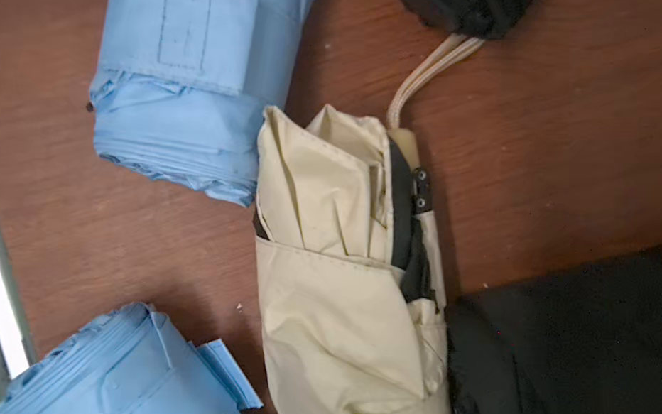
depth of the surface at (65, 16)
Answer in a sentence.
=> The distance between the lens and the surface at (65, 16) is 18.9 cm.
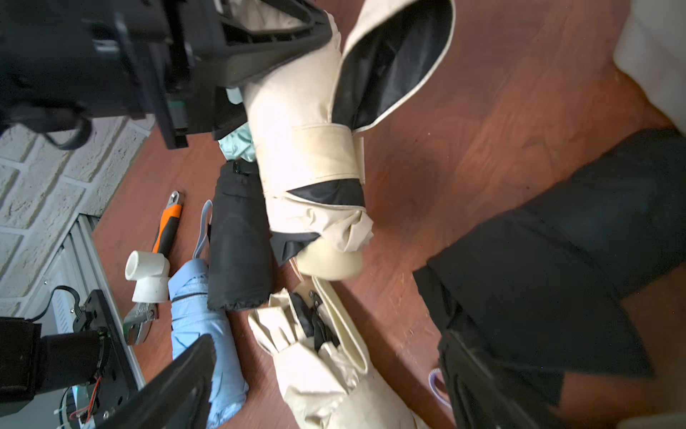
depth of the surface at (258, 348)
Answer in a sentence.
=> The distance between the lens and the surface at (258, 348) is 24.3 cm.
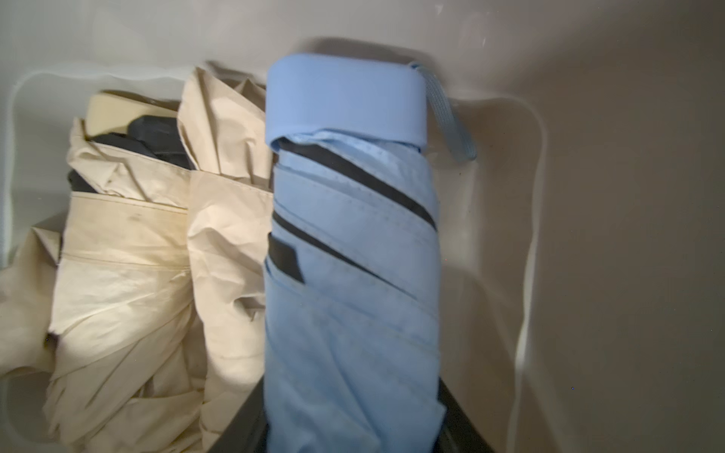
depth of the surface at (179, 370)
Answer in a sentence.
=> The distance between the lens and the surface at (179, 370) is 12.5 cm.
